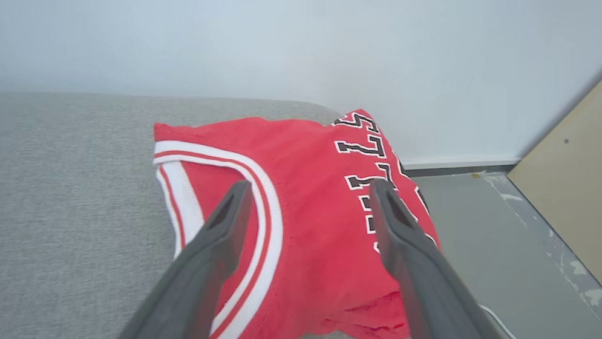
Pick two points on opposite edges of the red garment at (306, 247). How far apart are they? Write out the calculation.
Real size ≈ 16.2 cm
Edge pixels: (277, 121), (326, 333)
Apparent size = sqrt((326 - 277)^2 + (333 - 121)^2) = 218 px
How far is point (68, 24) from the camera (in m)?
0.37
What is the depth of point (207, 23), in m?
0.42
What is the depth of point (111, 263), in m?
0.19
